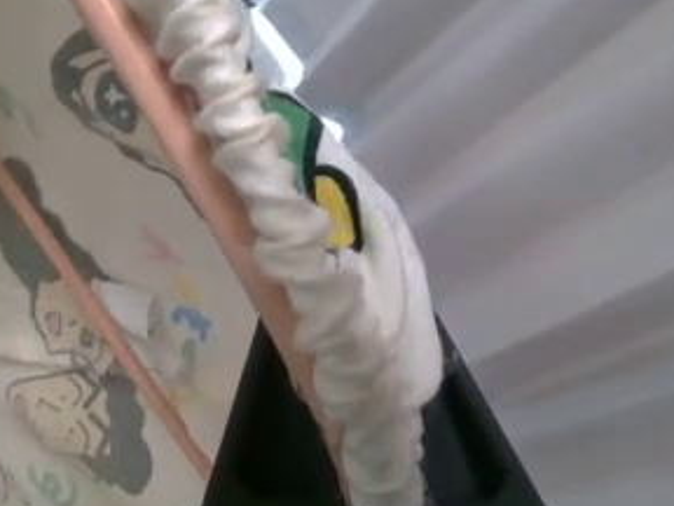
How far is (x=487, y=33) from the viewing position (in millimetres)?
1239

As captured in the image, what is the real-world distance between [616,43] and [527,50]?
0.472ft

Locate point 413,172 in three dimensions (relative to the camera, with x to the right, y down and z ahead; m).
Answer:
(0.132, -0.147, 1.395)

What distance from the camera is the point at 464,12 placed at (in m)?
1.275

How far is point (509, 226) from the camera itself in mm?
1251

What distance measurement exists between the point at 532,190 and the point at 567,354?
258mm

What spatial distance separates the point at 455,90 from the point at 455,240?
0.251 metres

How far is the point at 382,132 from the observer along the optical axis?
56.20 inches

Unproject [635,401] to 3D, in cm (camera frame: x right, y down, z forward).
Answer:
(42.4, 21.2, 111.7)

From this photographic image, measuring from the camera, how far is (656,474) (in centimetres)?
110.7

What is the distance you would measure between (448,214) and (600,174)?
0.287m

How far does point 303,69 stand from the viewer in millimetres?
1534

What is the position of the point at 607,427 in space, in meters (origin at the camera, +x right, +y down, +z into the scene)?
(0.397, 0.257, 1.151)

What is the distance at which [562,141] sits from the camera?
3.790 ft

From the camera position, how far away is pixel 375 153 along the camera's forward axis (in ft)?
4.653

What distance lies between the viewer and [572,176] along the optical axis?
115.4 cm

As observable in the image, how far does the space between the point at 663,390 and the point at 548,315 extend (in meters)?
0.197
